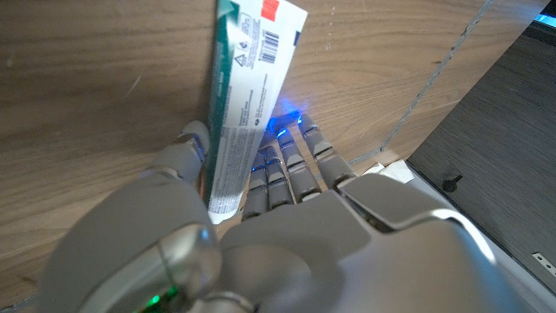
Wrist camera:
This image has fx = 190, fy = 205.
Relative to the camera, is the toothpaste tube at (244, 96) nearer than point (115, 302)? nope
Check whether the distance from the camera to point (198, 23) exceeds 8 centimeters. yep
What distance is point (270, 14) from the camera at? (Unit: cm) approximately 11 centimeters
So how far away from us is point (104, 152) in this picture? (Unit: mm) approximately 122 millimeters
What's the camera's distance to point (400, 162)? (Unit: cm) approximately 49 centimeters
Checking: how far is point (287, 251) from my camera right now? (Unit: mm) approximately 63 millimeters
